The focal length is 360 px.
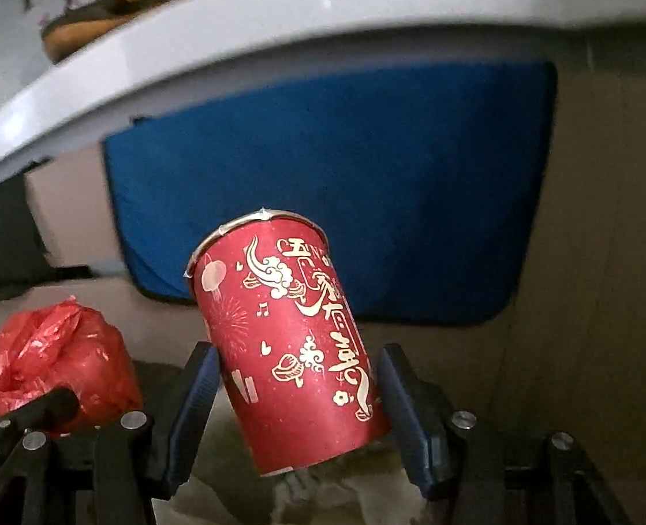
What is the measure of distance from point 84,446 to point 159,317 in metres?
0.325

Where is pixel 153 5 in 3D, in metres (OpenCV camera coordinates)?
(-0.252, -0.397, 0.396)

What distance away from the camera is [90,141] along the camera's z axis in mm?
284

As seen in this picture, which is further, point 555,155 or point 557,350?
point 557,350

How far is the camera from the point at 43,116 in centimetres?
23.6

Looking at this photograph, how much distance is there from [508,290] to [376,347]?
0.135 meters

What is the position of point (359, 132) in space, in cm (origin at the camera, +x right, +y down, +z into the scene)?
(2.6, -9.0, 23.6)

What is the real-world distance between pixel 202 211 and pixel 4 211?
30.9cm

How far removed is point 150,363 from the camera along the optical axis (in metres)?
0.403

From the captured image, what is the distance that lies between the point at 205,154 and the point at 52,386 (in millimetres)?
200

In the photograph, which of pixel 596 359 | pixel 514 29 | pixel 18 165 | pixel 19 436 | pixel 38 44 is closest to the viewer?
pixel 19 436

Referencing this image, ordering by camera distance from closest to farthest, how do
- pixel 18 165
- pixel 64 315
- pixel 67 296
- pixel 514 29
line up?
pixel 64 315 → pixel 514 29 → pixel 18 165 → pixel 67 296

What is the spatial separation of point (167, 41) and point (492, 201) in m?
0.264

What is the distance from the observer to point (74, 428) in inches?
5.55

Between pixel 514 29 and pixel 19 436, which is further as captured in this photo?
pixel 514 29

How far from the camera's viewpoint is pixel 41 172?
0.296 m

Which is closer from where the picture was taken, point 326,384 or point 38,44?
point 326,384

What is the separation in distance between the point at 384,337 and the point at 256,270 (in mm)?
232

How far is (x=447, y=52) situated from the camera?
20.8 centimetres

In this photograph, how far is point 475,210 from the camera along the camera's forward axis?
249mm

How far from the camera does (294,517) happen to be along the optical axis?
201 mm

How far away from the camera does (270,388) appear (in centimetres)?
10.7

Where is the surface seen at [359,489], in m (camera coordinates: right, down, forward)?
(0.027, 0.151, 0.203)
